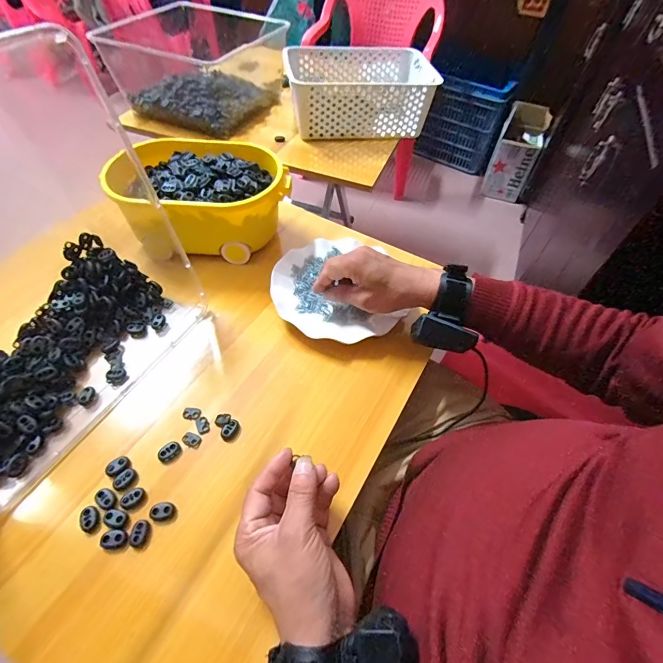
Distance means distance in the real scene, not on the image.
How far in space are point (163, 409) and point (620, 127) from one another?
3.742 ft

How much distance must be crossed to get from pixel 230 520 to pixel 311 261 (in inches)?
13.53

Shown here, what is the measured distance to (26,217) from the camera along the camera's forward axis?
1812 millimetres

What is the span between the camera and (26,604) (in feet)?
0.974

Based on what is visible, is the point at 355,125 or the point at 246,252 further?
the point at 355,125

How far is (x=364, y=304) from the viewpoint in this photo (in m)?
0.426

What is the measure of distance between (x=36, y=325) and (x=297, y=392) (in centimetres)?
31.6

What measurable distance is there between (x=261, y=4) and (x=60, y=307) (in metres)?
2.242

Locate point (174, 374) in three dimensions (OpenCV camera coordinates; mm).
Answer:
(-186, 51, 433)

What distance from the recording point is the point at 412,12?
135.1 centimetres

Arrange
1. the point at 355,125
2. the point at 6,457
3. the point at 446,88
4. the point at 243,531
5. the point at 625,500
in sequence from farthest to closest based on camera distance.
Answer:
the point at 446,88 → the point at 355,125 → the point at 6,457 → the point at 243,531 → the point at 625,500

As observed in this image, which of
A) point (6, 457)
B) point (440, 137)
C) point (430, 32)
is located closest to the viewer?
point (6, 457)

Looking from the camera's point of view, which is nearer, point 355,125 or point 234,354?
point 234,354

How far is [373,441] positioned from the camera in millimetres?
413

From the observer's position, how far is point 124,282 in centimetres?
46.3

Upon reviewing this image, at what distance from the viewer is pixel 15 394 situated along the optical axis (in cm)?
37.6

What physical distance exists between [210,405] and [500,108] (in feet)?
5.506

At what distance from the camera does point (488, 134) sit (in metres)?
1.596

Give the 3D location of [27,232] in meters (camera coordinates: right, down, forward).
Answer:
(-1.503, -0.490, 1.811)

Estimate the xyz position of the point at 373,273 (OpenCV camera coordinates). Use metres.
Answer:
(0.046, -0.064, 0.403)

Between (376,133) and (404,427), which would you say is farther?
(376,133)

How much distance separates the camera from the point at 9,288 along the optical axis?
486 millimetres

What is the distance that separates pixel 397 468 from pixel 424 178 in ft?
4.567
